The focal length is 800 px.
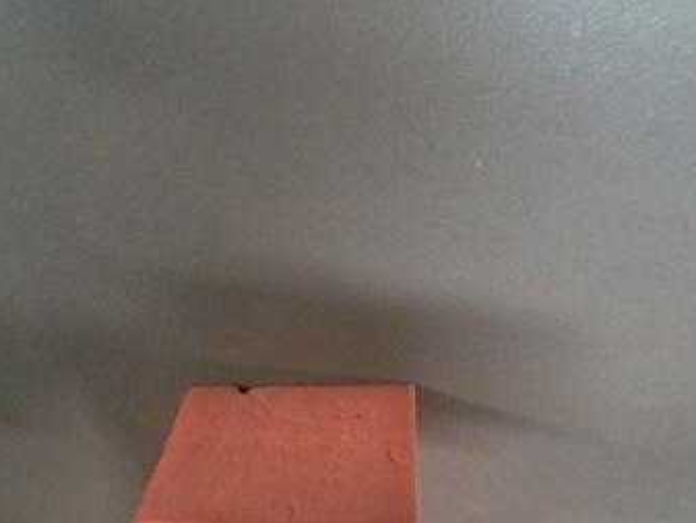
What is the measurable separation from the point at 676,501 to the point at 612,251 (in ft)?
0.249

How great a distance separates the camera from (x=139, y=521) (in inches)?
6.25

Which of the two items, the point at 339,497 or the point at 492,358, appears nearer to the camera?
the point at 339,497

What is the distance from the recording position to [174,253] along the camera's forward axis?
197 mm

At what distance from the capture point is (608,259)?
0.191 metres

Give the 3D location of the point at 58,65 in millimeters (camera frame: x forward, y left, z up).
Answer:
(183, 65, 44)

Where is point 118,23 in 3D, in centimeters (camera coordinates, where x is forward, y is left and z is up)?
(17.9, 5.0, 5.2)

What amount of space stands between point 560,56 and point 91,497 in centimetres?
16.9

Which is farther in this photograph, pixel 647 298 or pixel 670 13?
pixel 647 298

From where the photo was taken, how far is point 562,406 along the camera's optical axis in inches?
8.05

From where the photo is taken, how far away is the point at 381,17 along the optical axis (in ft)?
0.575

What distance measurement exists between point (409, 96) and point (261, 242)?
5.0cm

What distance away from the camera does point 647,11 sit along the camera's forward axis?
172 millimetres

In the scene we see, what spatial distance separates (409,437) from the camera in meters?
0.183

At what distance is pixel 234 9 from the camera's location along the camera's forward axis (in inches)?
6.96

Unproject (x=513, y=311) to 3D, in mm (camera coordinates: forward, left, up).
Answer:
(196, -41, -12)

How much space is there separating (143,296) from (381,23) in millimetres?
88

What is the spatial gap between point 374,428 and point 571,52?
3.76 inches

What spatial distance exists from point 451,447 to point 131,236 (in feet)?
0.323

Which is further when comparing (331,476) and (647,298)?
(647,298)

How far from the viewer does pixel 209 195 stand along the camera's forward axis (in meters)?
0.191
